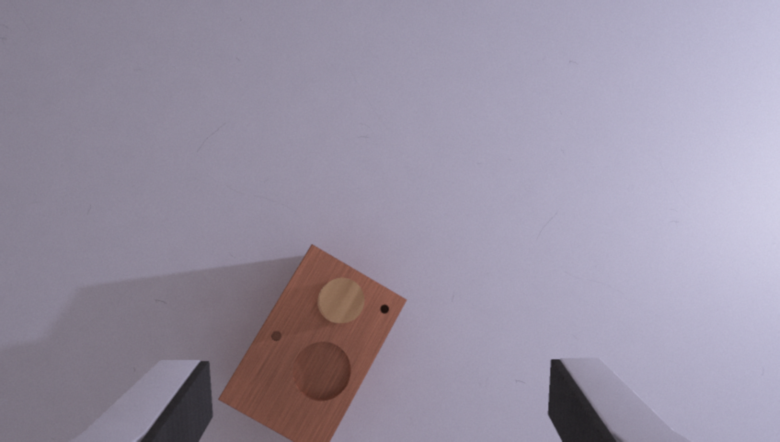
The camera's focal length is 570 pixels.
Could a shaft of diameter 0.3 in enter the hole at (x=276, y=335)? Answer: No.
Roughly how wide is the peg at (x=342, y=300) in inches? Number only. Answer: 0.8
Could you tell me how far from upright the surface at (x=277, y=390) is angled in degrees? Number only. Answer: 90
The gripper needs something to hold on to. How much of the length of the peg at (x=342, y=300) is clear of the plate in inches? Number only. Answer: 0.6
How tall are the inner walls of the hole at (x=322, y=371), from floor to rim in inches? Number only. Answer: 0.4
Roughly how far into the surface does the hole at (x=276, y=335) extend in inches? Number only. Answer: 0.3
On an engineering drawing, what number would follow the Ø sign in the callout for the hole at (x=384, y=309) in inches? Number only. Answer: 0.2
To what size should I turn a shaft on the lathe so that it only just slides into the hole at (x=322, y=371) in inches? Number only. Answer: 1.1
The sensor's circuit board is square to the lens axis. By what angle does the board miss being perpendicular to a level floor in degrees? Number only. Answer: 76
